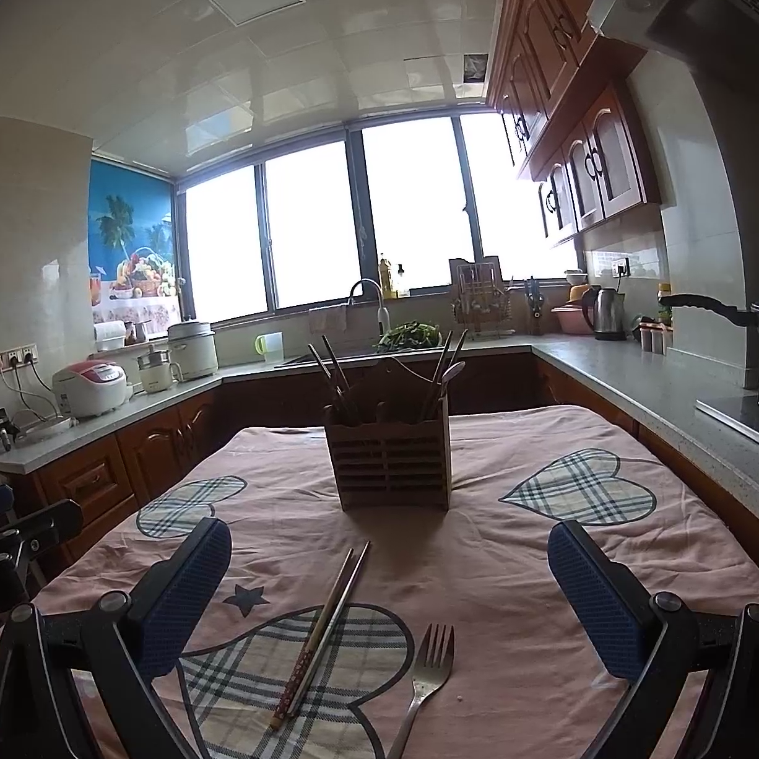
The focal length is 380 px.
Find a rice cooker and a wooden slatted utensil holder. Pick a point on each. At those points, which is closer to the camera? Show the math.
Rice cooker: pixel (191, 338), depth ≈ 172.9 cm
Wooden slatted utensil holder: pixel (384, 461), depth ≈ 45.5 cm
Comparison: 45.5 < 172.9
Closer to the camera: wooden slatted utensil holder
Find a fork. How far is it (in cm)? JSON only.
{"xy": [432, 668], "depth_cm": 22.7}
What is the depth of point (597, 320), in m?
1.419
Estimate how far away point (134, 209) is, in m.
1.763
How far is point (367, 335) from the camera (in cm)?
206.6
